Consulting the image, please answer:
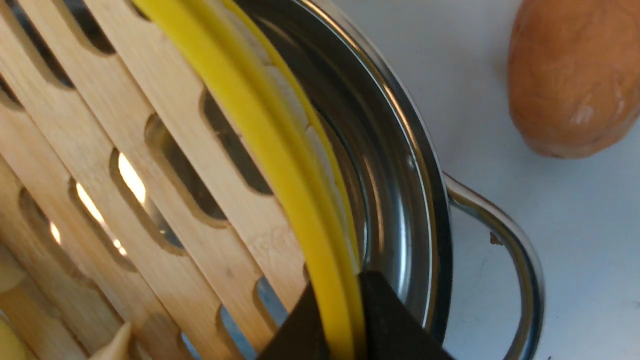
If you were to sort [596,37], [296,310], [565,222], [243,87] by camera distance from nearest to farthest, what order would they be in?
[243,87]
[296,310]
[596,37]
[565,222]

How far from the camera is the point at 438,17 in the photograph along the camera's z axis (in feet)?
0.802

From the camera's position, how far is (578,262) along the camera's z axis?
241 millimetres

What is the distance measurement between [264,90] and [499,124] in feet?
0.663

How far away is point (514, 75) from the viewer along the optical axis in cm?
21.1

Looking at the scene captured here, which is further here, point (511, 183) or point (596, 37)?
point (511, 183)

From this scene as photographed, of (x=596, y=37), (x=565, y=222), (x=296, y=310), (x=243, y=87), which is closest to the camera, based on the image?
(x=243, y=87)

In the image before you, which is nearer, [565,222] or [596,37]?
[596,37]

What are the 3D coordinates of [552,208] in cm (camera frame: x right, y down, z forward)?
(11.7, 1.1, 24.1)

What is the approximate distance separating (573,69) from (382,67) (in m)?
0.077

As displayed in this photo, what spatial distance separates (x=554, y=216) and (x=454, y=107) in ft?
0.256

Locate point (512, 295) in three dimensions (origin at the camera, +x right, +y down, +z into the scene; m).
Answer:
(0.099, 0.058, 0.247)

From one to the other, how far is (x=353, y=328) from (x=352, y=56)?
12.2 centimetres

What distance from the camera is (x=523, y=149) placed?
0.241 metres

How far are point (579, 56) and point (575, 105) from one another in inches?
0.76

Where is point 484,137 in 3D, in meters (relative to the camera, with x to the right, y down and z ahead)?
(0.083, -0.027, 0.244)

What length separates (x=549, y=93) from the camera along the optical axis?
0.191 metres

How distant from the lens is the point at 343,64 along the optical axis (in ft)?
0.591

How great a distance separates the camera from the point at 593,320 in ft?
0.792

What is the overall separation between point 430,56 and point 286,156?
200mm

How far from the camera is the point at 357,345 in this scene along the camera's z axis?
8.6 cm

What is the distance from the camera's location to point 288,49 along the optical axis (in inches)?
7.42

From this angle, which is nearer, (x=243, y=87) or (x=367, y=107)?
(x=243, y=87)
